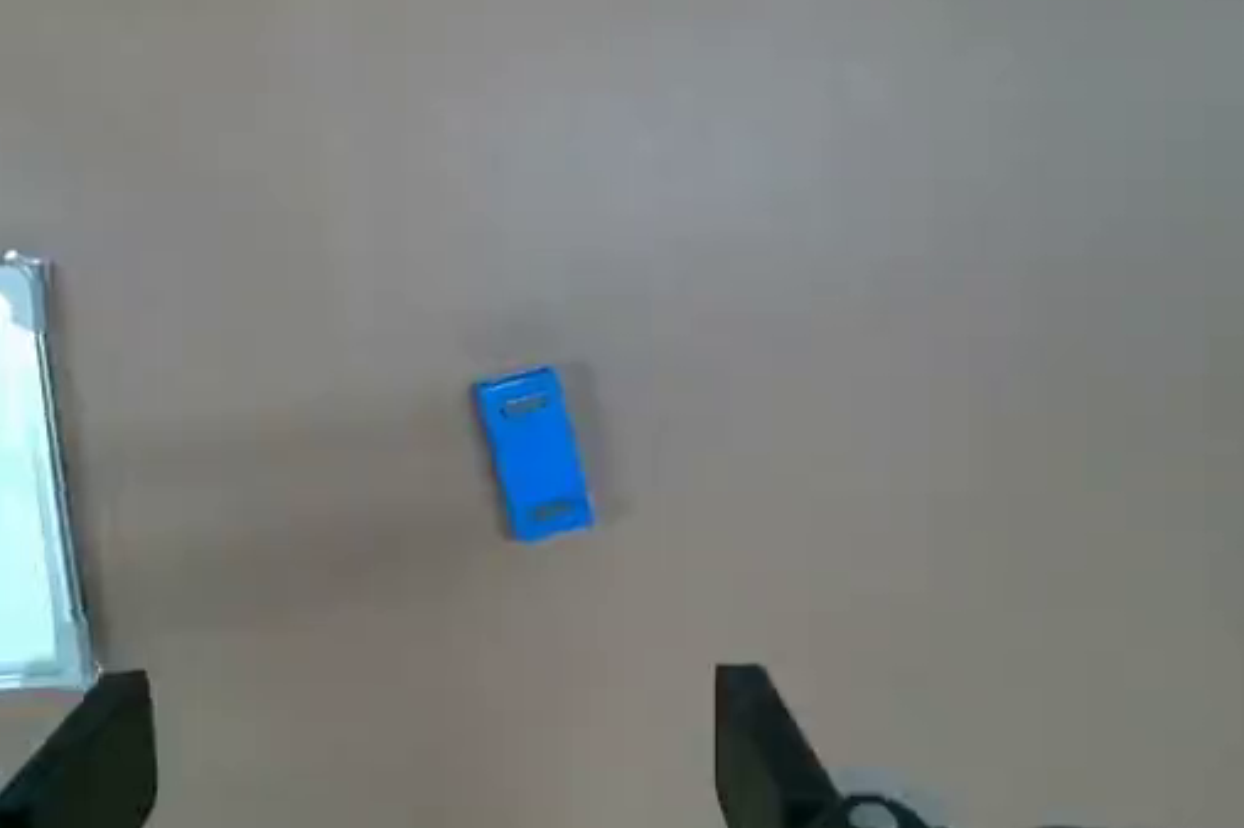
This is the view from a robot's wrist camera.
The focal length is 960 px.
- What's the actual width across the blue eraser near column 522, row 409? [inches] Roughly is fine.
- 2in
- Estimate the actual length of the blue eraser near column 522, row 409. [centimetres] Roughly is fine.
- 11cm
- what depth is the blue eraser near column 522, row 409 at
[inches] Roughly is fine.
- 25in
